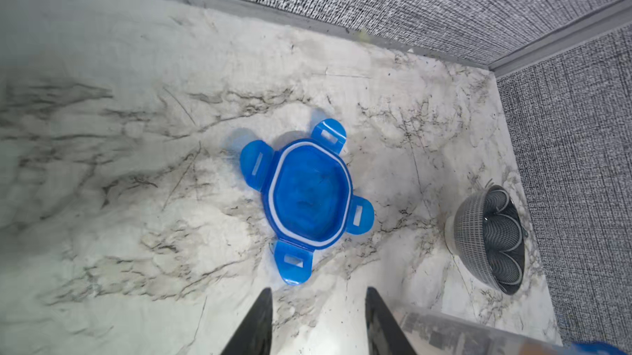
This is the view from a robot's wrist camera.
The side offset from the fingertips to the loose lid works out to 0.5 cm left.
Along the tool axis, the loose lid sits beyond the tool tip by 9.8 cm.
